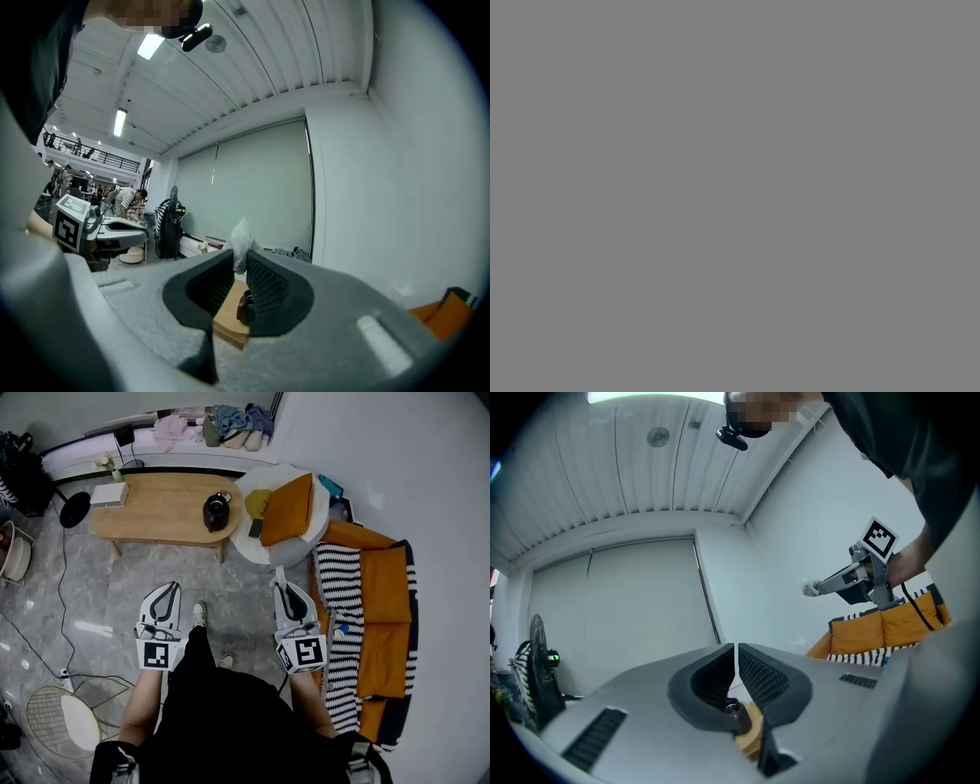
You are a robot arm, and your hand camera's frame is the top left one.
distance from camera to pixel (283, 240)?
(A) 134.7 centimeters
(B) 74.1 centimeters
(A)
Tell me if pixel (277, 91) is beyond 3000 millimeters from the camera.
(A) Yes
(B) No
(B)
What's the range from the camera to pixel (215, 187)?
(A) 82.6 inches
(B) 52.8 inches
(A)
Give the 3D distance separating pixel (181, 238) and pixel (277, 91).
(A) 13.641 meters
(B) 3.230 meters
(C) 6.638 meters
(B)
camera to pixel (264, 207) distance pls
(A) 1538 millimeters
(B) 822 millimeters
(A)
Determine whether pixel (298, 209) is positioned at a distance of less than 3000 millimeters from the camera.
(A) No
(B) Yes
(B)
